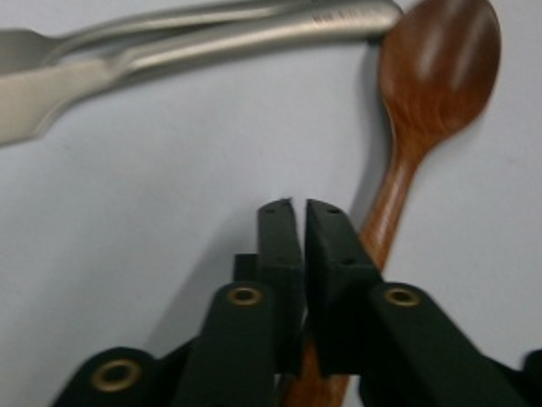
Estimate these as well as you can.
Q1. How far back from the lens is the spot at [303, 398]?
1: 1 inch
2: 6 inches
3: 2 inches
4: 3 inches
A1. 4

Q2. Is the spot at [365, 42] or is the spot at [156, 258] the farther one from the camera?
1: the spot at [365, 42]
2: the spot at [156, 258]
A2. 1

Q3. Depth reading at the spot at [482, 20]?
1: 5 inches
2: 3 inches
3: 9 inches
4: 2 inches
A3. 1

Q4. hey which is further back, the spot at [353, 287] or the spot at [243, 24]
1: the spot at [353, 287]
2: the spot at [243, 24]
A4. 2

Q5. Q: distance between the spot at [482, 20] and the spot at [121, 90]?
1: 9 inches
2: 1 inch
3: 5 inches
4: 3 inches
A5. 3

